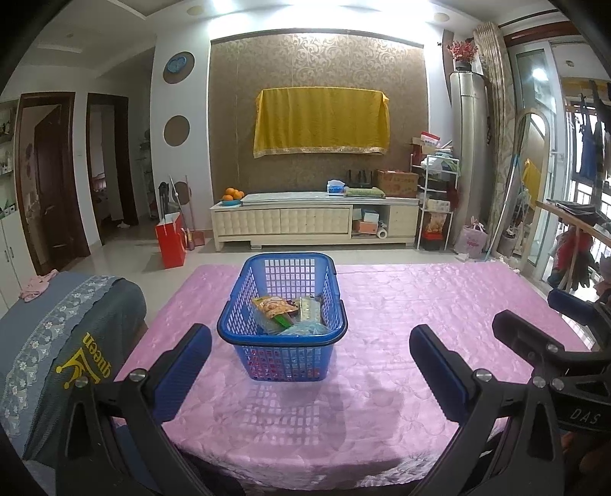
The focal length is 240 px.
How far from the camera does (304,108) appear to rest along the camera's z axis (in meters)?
1.665

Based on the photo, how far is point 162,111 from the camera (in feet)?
5.276

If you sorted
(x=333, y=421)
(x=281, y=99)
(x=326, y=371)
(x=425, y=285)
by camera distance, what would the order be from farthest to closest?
(x=281, y=99) → (x=425, y=285) → (x=326, y=371) → (x=333, y=421)

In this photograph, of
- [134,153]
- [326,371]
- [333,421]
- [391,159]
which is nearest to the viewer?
[333,421]

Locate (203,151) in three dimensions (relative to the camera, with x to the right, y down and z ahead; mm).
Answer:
(-967, -958, 1827)

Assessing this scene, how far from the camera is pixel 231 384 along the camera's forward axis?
330mm

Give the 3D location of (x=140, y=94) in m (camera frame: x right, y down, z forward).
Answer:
(-2.382, -2.286, 2.038)

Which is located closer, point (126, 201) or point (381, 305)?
point (381, 305)

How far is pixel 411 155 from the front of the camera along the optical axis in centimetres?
187.2

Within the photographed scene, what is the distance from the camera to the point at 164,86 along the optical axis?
1487 millimetres

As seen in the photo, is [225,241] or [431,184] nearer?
[431,184]

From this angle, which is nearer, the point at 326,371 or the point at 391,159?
the point at 326,371

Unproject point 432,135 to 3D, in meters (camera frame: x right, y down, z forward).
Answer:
(1.100, -1.084, 1.678)

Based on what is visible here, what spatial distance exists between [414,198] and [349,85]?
1.151 meters

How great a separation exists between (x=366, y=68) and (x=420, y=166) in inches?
40.41

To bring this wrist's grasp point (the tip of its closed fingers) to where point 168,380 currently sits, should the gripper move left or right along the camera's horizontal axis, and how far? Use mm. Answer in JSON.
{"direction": "left", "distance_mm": 51}

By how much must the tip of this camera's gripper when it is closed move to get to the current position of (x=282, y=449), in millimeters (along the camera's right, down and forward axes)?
(-35, 222, 101)

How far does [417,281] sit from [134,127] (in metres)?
3.764

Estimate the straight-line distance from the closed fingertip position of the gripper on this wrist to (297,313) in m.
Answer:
0.338

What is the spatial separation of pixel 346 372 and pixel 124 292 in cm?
74.8

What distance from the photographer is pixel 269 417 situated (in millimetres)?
279

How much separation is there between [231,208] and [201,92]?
1.193m

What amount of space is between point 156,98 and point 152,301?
1940 millimetres

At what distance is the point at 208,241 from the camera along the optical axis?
6.759 feet

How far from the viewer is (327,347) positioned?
11.70 inches

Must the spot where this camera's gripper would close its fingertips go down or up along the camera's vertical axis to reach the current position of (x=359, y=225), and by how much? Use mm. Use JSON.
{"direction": "up", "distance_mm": 283}

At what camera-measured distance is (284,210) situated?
175.5cm
